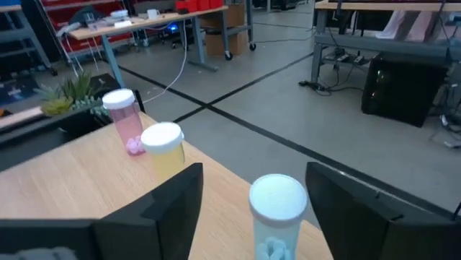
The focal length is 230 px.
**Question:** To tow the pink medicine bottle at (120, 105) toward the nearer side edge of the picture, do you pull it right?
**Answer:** no

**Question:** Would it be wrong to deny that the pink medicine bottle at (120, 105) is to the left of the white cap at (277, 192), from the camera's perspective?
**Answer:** yes

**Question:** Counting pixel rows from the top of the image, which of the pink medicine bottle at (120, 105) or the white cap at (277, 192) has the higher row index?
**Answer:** the white cap

